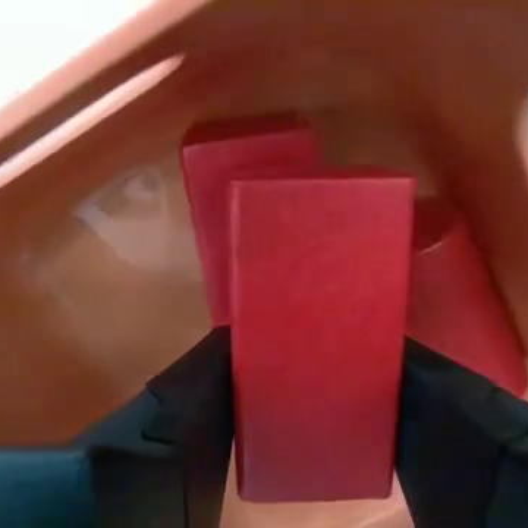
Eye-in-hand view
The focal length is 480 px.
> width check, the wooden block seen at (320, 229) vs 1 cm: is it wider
yes
